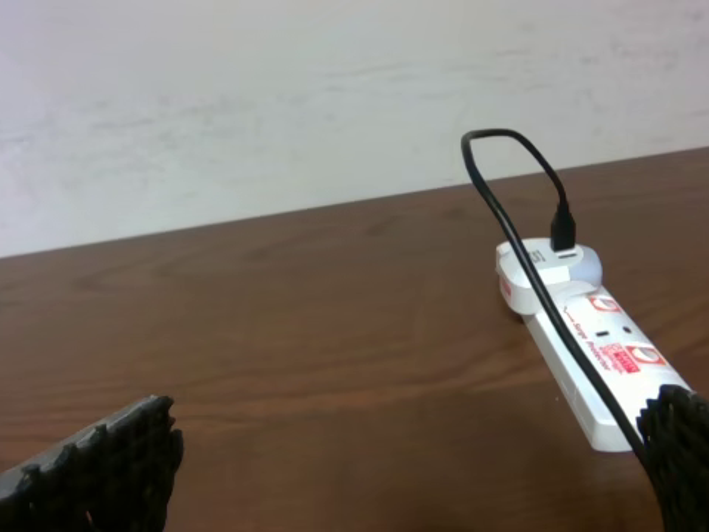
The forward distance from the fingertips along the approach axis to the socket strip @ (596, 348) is 179 millimetres.
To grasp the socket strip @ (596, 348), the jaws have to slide right.
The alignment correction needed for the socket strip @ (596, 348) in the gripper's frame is 123 millimetres right and 101 millimetres down.
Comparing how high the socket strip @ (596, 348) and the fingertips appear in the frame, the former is higher.
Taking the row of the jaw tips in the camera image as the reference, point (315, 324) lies above it.
